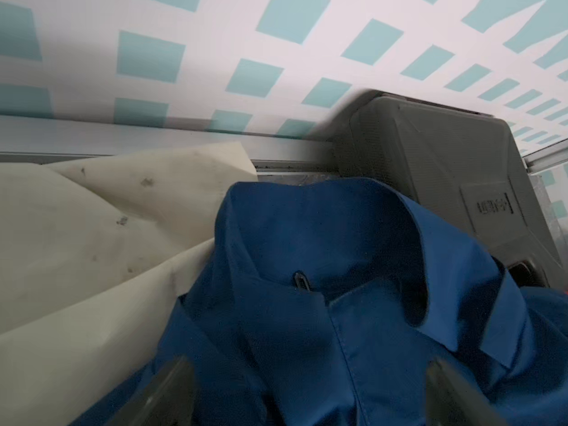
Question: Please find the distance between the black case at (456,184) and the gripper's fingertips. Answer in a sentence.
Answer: The black case at (456,184) is located 8.1 inches from the end effector's fingertips.

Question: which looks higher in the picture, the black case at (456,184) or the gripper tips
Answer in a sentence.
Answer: The black case at (456,184) is higher in the picture.

